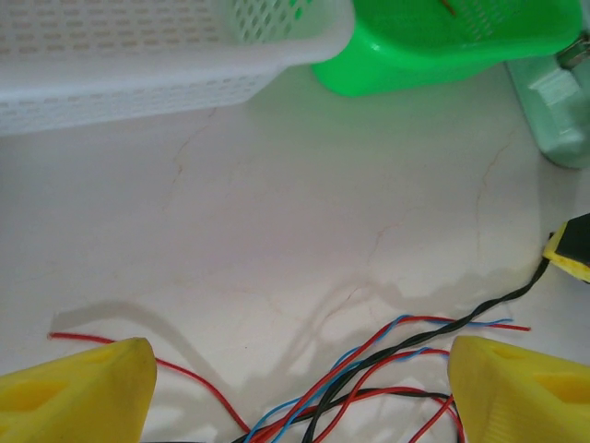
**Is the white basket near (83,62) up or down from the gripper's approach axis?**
up

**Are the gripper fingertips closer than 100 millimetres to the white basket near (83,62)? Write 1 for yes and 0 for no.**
0

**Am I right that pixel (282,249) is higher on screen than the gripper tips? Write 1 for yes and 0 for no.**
1

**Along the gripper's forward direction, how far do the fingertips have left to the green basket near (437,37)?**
36.3 centimetres

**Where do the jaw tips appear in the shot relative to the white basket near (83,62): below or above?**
below

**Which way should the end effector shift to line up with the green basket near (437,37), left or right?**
right

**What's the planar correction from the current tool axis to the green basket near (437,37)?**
right 14.7 centimetres; up 8.2 centimetres

